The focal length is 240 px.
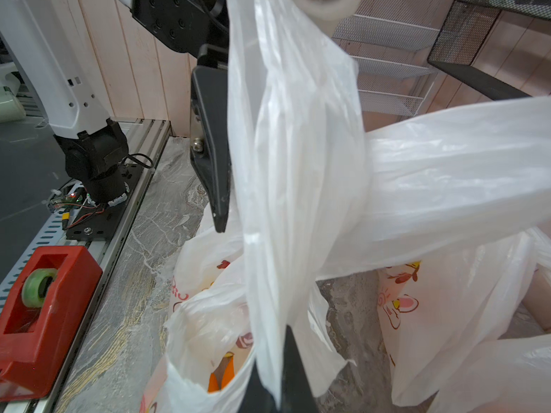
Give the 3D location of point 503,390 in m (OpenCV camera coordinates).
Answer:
(0.226, 0.170, 0.232)

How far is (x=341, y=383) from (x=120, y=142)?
48.0cm

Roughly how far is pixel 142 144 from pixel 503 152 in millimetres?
693

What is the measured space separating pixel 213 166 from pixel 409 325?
280mm

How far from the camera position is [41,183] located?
488 mm

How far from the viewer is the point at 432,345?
0.832 feet

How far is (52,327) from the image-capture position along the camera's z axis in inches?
11.10

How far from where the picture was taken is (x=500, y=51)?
1.588 ft

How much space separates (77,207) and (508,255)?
64.4 cm

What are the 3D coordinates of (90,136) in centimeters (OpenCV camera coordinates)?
(-28.0, -9.9, 36.2)

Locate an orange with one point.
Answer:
(219, 381)

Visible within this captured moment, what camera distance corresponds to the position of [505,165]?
0.078 m

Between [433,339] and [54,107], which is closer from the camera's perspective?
[433,339]

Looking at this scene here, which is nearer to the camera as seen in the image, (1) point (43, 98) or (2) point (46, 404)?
(2) point (46, 404)

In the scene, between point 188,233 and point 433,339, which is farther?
point 188,233

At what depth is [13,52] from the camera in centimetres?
28.5

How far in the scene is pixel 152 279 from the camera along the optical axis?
379mm

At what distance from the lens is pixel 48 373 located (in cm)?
27.3
